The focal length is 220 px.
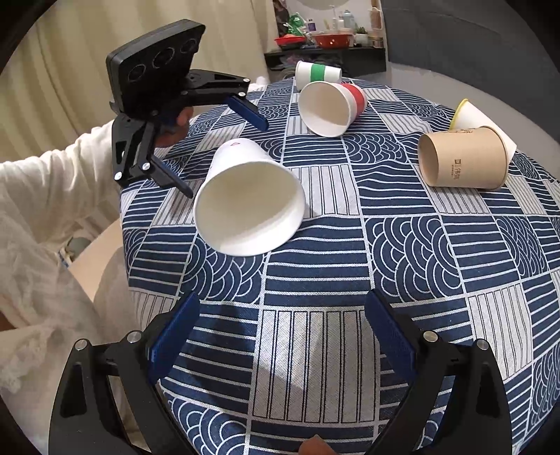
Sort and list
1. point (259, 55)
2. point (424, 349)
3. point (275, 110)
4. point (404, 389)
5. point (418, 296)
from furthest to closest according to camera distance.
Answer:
1. point (259, 55)
2. point (275, 110)
3. point (418, 296)
4. point (404, 389)
5. point (424, 349)

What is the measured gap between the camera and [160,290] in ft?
0.523

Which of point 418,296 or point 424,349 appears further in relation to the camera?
point 418,296

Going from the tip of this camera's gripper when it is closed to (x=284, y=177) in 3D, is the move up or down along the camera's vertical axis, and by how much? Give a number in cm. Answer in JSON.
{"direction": "up", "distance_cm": 7.2}

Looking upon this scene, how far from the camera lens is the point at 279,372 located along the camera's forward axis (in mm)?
108

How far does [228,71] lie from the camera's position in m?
0.941

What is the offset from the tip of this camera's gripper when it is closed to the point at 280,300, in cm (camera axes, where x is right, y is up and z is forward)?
(0.0, -0.8, 0.8)

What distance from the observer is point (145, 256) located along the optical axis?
0.188 metres

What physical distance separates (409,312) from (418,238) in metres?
0.060

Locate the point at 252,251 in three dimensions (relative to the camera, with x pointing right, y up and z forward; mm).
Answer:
(-20, -14, 161)

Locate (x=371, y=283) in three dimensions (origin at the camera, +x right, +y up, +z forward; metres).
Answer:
(0.061, -0.034, 0.131)

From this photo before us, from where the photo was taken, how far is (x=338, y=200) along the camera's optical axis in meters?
0.182

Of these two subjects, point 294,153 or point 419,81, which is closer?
point 294,153

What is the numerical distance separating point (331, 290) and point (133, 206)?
0.277m

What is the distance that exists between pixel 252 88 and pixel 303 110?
81.0 centimetres

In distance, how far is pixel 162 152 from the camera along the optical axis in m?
0.346

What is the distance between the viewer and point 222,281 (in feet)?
0.507

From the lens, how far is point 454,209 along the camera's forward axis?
14.9cm

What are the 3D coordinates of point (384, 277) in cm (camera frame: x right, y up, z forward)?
(7.1, -3.0, 13.1)

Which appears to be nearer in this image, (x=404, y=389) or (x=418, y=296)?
(x=404, y=389)

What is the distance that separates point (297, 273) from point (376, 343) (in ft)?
0.236

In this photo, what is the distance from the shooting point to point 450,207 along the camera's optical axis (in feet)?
0.495

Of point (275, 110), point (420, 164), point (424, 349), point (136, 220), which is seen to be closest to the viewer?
point (424, 349)

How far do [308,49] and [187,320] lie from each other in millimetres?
1151

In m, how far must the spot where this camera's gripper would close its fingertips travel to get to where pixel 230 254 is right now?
0.049

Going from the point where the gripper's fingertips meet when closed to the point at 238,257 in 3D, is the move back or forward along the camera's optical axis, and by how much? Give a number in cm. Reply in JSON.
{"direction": "forward", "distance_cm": 3.6}

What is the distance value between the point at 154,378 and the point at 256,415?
0.238ft
